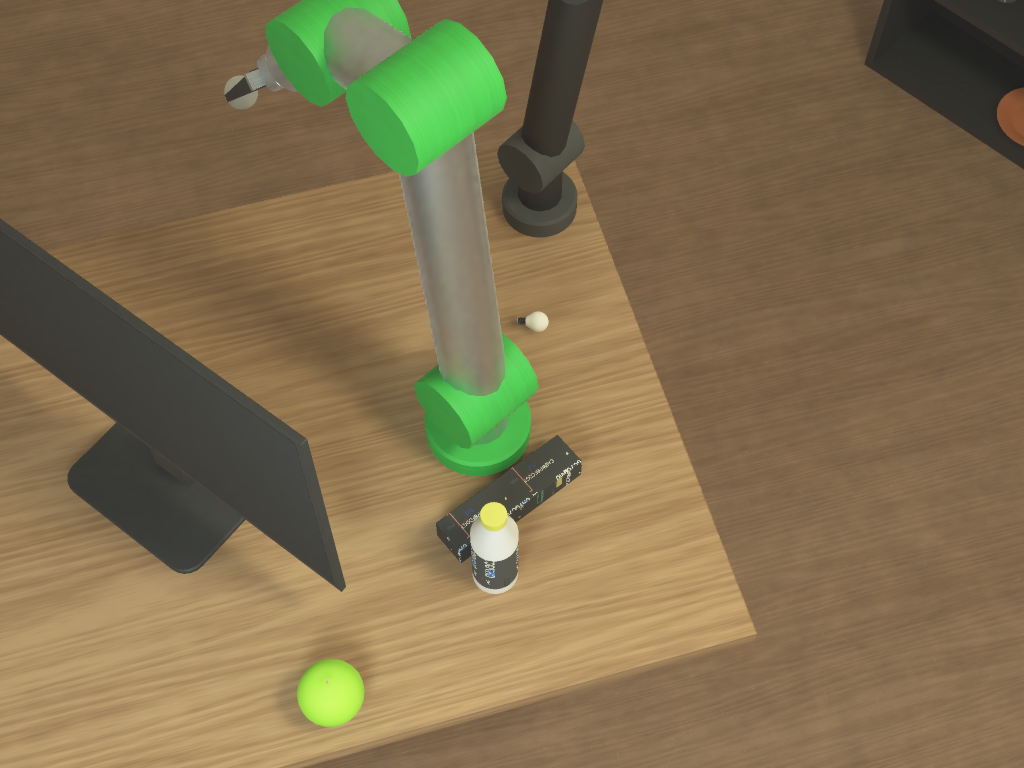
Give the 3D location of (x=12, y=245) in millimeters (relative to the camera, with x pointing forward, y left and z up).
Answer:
(1491, 505, 140)

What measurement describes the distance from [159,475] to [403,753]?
0.80m

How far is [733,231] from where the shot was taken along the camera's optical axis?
2924 mm

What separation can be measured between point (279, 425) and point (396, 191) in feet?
2.53

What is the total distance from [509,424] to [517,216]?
12.62 inches

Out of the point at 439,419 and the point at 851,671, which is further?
the point at 851,671

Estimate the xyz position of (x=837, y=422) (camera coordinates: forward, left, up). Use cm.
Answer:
(271.4, -59.9, -7.1)

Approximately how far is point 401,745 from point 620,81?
1472 millimetres

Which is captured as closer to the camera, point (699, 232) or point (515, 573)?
point (515, 573)

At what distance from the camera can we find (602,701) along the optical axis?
2.46 metres

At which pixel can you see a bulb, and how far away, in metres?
[534,321], 1.934 metres

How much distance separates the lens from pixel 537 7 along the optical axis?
3.22 meters

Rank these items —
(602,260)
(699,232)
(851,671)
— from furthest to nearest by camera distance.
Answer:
1. (699,232)
2. (851,671)
3. (602,260)

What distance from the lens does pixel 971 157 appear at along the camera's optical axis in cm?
301.5

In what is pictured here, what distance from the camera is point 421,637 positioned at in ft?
5.73

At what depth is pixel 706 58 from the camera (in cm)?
314.5

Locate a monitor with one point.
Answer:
(166, 419)

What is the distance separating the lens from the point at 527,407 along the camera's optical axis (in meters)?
1.86

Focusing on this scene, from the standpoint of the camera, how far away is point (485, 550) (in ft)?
5.47
